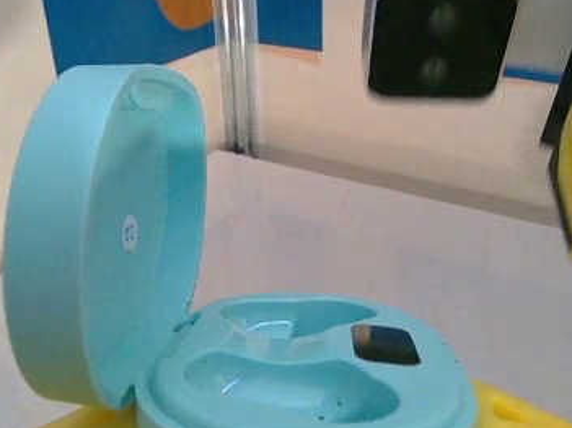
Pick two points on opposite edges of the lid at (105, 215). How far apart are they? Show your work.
Actual size: about 3.5 cm
Opposite edges: (84, 402), (122, 68)
Size in the image = sqrt((122 - 84)^2 + (402 - 68)^2) = 336 px
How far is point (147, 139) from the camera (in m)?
0.088
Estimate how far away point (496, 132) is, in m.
0.719
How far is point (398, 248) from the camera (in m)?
0.620
